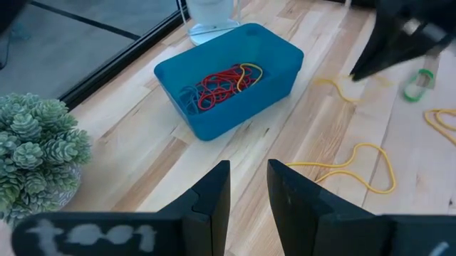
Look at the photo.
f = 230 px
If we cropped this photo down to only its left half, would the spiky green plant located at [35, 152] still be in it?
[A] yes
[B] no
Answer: [A] yes
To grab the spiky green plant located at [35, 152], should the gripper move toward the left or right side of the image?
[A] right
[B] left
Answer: [B] left
